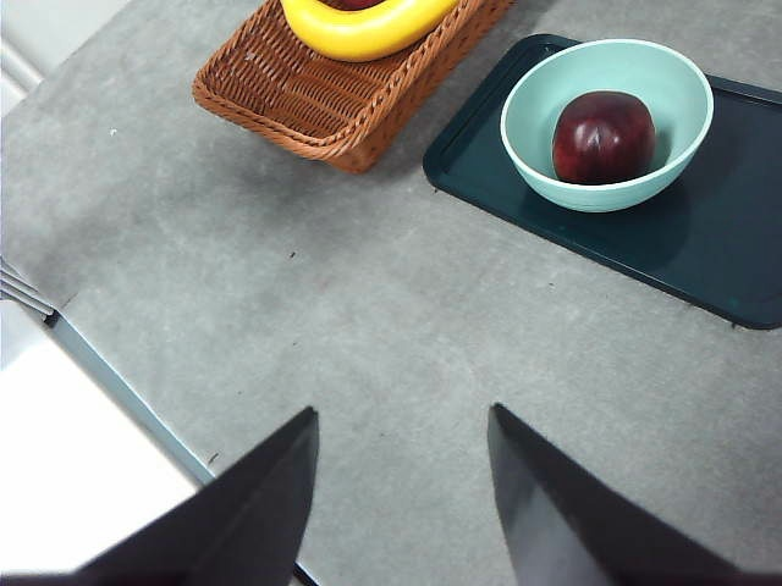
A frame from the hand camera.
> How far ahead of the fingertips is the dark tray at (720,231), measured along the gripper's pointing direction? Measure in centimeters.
Estimated 22.2cm.
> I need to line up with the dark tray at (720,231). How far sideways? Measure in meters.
0.193m right, roughly.
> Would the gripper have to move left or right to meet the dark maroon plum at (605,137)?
right
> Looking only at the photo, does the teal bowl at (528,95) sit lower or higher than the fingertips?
In the photo, the teal bowl at (528,95) appears higher than the fingertips.
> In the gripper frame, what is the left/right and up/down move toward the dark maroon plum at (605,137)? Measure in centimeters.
Move the gripper 12.1cm right and 3.9cm up.
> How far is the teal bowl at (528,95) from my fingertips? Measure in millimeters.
approx 307mm
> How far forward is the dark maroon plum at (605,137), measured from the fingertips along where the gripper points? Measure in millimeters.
Roughly 234mm ahead of the tips.
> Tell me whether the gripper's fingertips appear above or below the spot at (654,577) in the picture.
In the picture, the gripper's fingertips are above the spot at (654,577).
